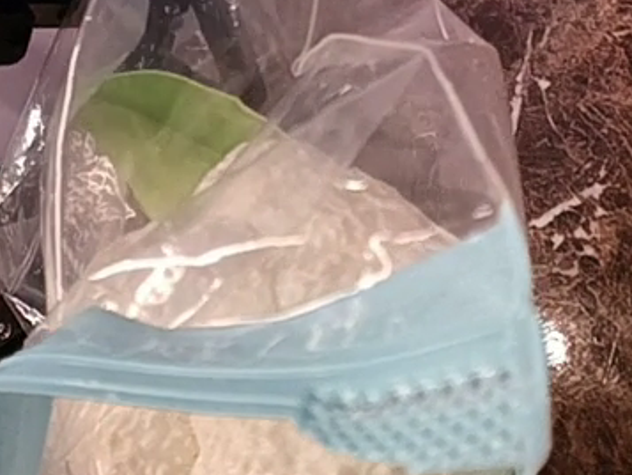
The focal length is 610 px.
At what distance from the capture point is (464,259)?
0.08 metres

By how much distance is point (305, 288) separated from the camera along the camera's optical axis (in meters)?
0.08

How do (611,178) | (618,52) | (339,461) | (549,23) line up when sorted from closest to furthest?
(339,461) → (611,178) → (618,52) → (549,23)

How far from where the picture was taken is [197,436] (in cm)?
6.8

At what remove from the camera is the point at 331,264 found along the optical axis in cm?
7.9

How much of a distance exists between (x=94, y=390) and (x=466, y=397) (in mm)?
44

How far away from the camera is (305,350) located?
0.220ft

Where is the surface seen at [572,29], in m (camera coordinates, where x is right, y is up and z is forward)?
(0.150, 0.115, 0.315)

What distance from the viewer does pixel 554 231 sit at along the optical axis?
0.26m

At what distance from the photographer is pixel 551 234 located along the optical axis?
0.26m

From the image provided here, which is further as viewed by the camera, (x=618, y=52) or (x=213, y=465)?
(x=618, y=52)

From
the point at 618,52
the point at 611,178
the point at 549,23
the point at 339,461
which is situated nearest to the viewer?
the point at 339,461

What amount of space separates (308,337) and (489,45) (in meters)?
0.32

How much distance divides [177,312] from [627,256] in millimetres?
216

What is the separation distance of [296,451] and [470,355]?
21 millimetres

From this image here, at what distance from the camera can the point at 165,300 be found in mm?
77

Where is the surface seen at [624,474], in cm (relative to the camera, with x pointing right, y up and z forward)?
(11.1, -8.5, 18.8)

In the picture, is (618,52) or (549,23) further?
(549,23)

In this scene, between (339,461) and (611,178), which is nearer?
(339,461)

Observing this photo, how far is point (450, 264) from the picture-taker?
7.8 cm

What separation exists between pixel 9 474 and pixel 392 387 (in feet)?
0.21

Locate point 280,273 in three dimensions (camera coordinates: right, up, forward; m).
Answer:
(-0.005, -0.005, 0.078)
